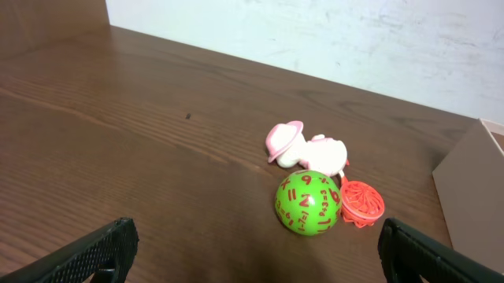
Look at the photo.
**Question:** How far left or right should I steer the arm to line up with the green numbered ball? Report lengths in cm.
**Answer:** Close to 5.2 centimetres right.

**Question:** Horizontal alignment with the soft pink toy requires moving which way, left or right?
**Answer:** My answer: right.

